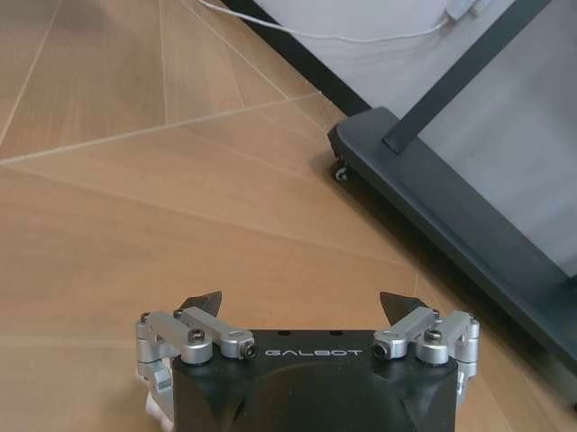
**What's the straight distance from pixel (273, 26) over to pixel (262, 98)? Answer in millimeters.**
347 mm

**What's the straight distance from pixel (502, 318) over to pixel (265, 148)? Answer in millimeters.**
551 mm

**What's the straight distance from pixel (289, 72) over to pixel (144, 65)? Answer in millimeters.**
495 mm

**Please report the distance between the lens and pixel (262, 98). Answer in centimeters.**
68 cm

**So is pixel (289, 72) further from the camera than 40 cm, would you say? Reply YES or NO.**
YES

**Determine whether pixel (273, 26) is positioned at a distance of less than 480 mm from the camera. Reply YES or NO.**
NO

